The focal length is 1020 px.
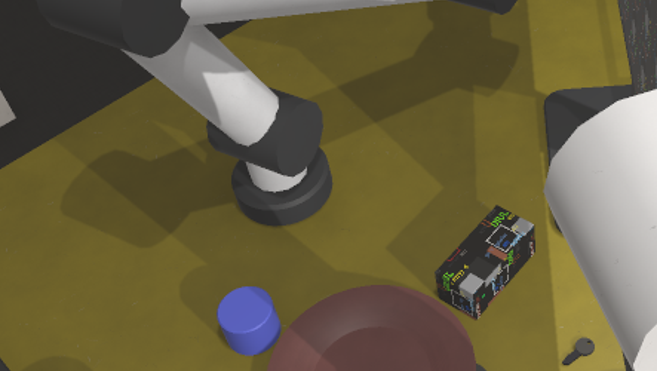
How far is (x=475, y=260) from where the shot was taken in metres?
1.000

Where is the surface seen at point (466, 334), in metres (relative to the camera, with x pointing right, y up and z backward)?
(0.133, -0.144, -0.983)

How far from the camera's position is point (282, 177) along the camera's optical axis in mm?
1108

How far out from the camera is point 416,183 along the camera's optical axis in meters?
1.143

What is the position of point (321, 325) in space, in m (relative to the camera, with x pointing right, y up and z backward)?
(-0.007, -0.140, -1.025)

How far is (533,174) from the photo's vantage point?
1.121 m

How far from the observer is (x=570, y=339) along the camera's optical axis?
97.6cm

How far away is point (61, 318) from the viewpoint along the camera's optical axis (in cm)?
110.5

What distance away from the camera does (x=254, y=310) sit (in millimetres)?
1013

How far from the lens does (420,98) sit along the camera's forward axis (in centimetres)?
123.1

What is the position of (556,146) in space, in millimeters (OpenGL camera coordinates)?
(256, 44, -1129)

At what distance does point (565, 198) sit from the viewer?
397 mm
